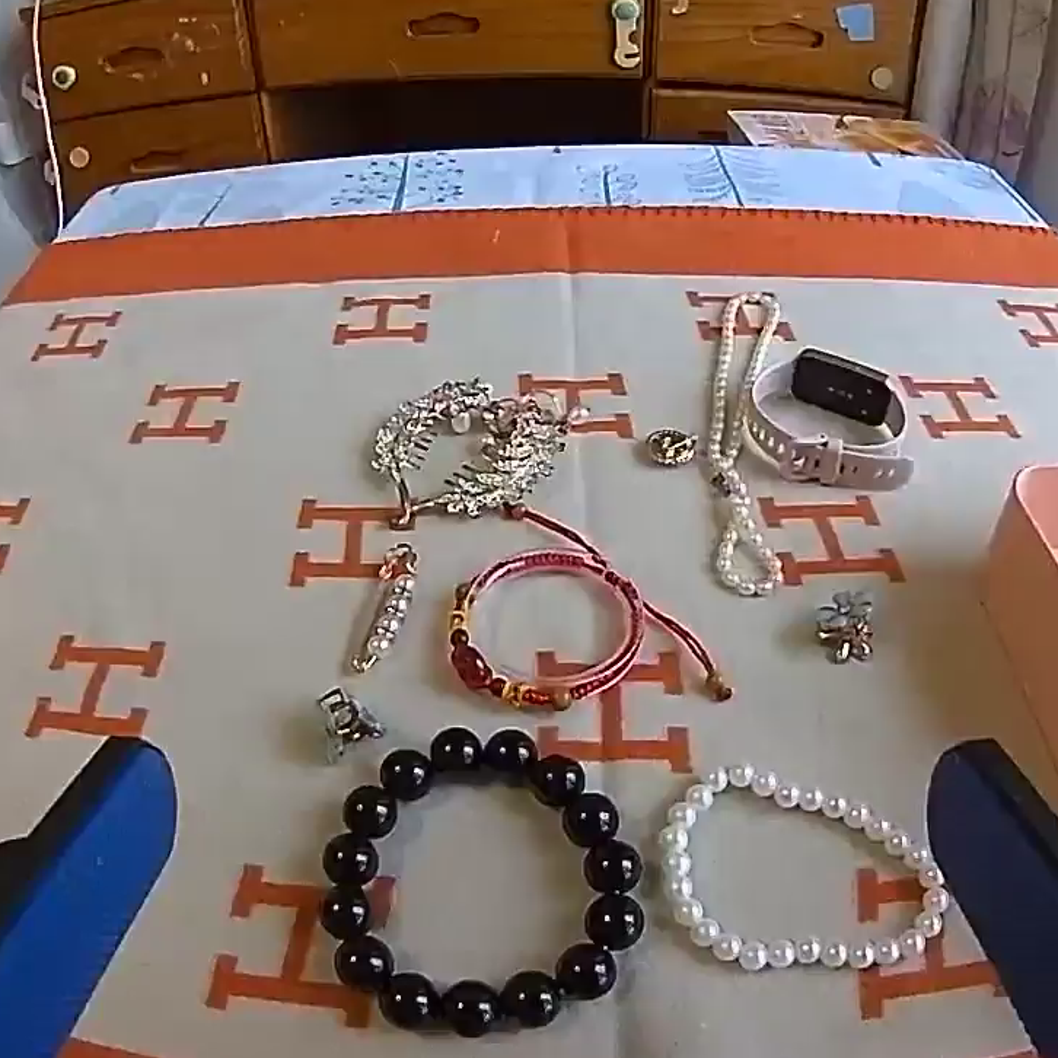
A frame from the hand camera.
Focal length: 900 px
**Question:** Measured horizontally, which side edge of the photo is a longer distance from the wooden dresser: left or right?
**Answer:** right

**Question:** To move the wooden dresser onto the spot of the silver brooch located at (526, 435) by the shortest path, which way does it go in the image, right or left?
**Answer:** right

**Question:** If the lens is focused on the silver brooch, should I tell the photographer to turn the focus nearer or farther to sharpen the wooden dresser?
**Answer:** farther

